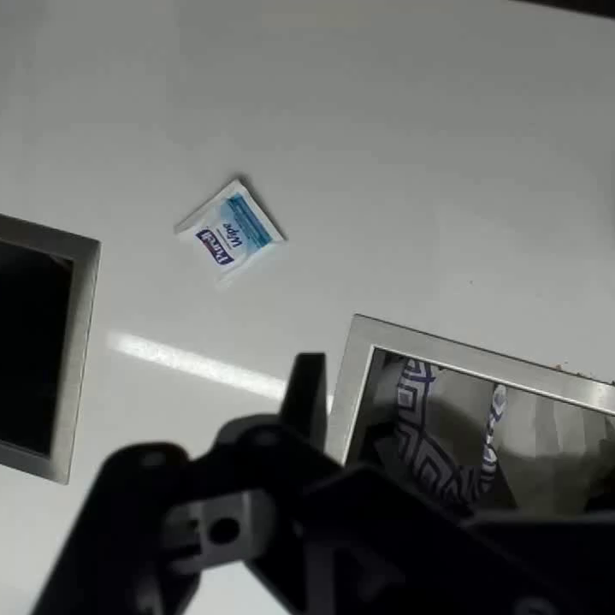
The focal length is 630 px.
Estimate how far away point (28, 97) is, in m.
0.43
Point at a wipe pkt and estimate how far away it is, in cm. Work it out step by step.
Position in the image: (229, 231)
Edge pixels: (205, 202), (251, 258)
Size in the image = sqrt((251 - 205)^2 + (258 - 202)^2) = 72 px
True size ≈ 4.7 cm
Distance = focal length * true size / size in the image = 630 * 4.7 / 72 = 41.1 cm
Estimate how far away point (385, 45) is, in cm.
37.7
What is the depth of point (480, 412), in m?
0.58
